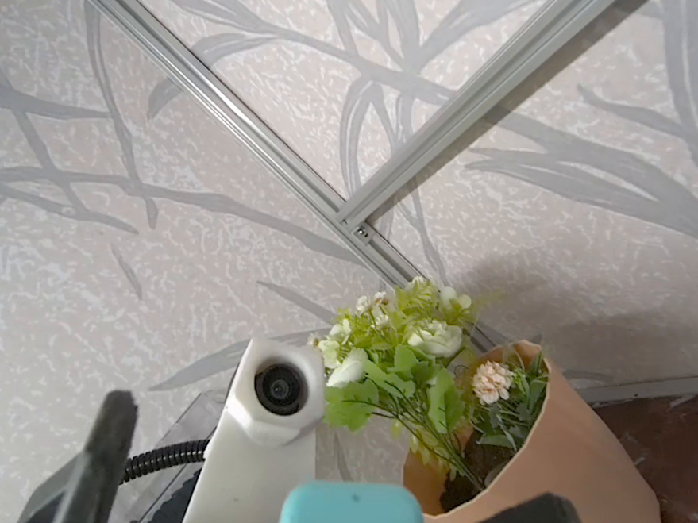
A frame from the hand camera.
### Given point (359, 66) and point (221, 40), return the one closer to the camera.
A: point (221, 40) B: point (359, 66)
B

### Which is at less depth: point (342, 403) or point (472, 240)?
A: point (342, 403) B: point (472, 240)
A

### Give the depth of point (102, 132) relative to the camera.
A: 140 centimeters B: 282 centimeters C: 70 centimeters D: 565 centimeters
C

